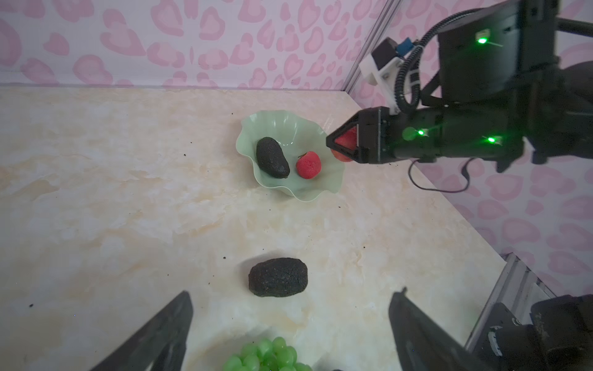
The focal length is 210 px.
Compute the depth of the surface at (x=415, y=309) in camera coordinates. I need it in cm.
7.8 centimetres
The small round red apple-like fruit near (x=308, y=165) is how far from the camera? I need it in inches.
17.0 inches
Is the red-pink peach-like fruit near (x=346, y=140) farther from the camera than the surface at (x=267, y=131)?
no
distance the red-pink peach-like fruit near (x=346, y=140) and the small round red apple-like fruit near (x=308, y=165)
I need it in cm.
13.0 centimetres
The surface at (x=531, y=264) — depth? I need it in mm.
559 millimetres
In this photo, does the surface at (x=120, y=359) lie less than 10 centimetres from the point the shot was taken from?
yes
